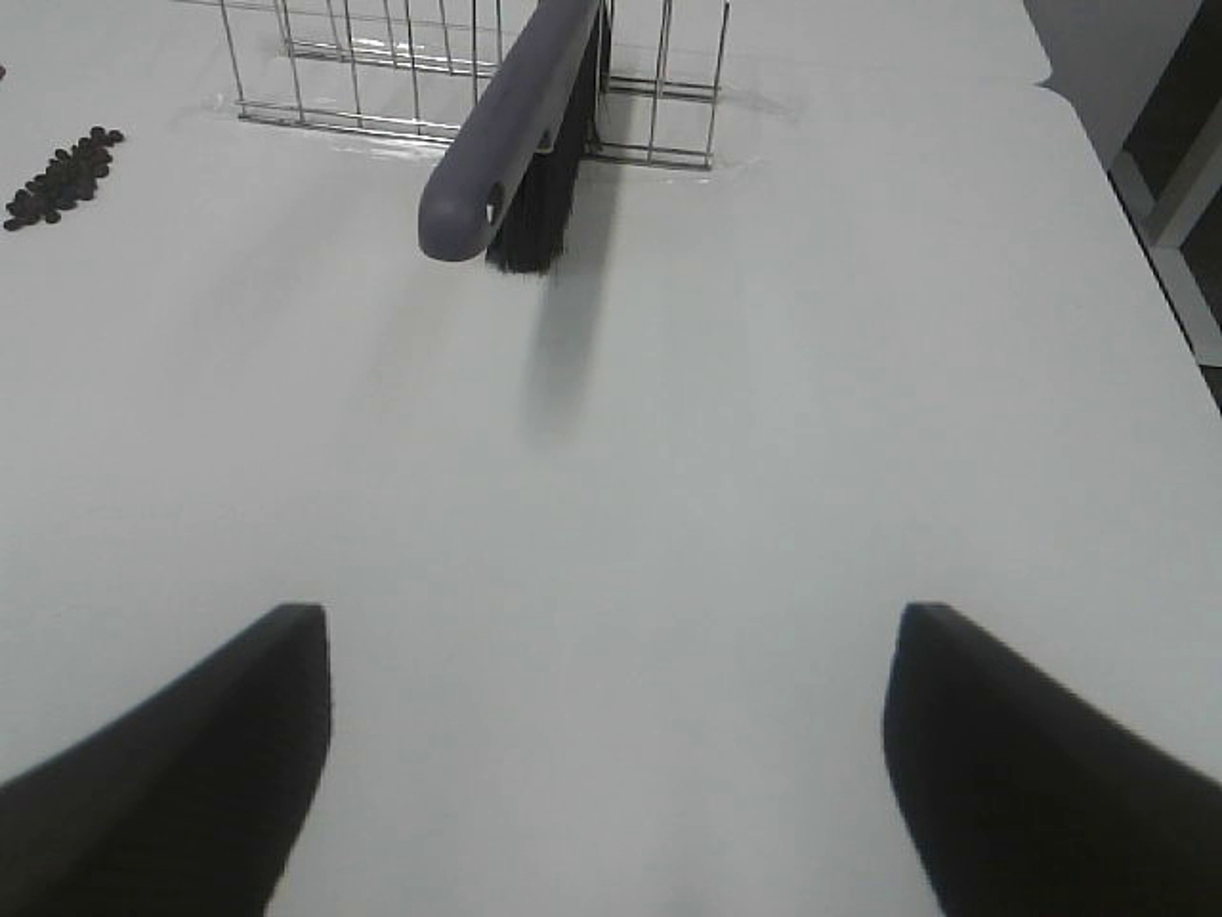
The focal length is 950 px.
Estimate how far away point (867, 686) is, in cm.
37.5
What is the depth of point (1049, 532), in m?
0.431
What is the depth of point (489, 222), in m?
0.362
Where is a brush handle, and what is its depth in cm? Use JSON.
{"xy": [516, 119], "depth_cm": 40.4}
